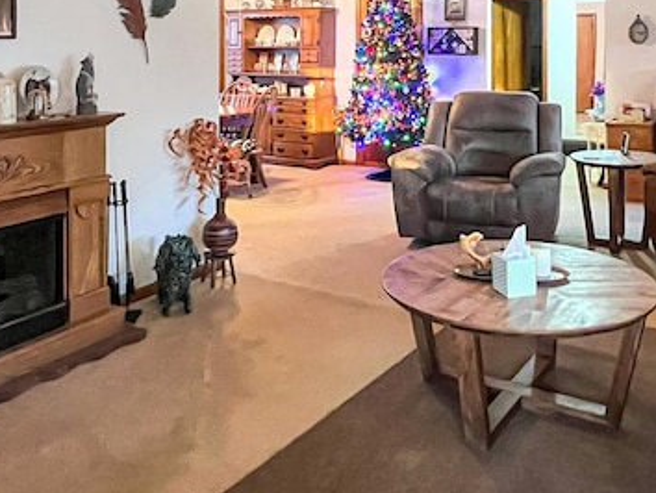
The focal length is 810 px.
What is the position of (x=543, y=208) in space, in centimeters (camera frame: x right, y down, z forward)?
(138, -25, 514)

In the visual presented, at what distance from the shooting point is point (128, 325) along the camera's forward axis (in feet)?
13.1

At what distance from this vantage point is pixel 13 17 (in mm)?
3545

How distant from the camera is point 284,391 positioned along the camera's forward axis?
3224 mm

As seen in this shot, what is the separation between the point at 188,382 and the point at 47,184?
42.0 inches

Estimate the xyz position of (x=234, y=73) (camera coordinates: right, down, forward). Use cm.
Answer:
(-112, -207, 952)

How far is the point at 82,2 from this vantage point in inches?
152

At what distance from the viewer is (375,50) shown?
8.31 metres

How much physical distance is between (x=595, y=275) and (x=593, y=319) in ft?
1.65

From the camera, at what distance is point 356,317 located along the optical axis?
160 inches

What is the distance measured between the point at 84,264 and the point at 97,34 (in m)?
1.16

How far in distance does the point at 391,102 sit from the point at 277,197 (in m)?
1.85

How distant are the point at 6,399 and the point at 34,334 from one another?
0.41 metres

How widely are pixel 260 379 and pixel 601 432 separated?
4.37 feet

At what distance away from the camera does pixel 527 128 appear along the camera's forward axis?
18.5ft

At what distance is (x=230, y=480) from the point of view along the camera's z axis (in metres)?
2.58

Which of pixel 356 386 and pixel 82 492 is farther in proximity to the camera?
pixel 356 386

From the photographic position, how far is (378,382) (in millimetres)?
3286

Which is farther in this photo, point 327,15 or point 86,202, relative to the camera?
point 327,15

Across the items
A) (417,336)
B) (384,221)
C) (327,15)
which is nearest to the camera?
(417,336)

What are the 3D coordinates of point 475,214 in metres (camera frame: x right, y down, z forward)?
(0.94, -0.21, 5.14)

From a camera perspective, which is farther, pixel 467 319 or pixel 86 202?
pixel 86 202

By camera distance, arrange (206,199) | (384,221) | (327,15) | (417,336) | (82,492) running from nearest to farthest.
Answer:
(82,492) < (417,336) < (206,199) < (384,221) < (327,15)
